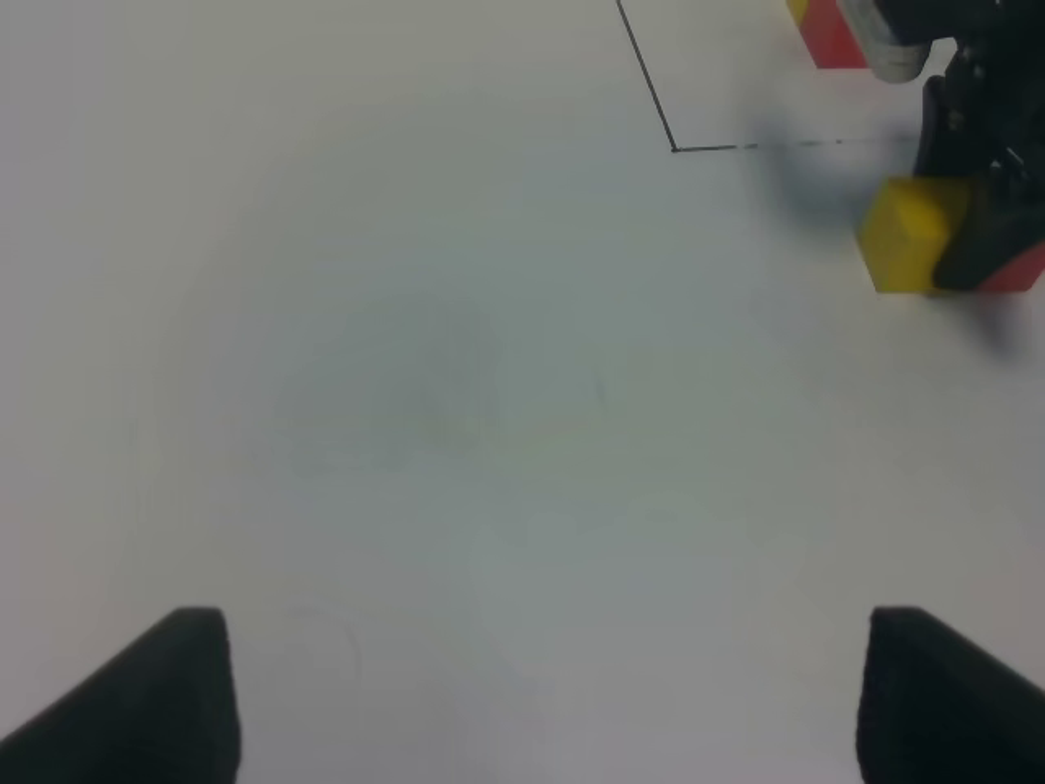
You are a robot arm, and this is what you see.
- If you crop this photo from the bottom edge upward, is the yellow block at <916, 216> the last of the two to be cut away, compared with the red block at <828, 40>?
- No.
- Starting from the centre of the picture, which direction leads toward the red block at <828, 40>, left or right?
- Right.
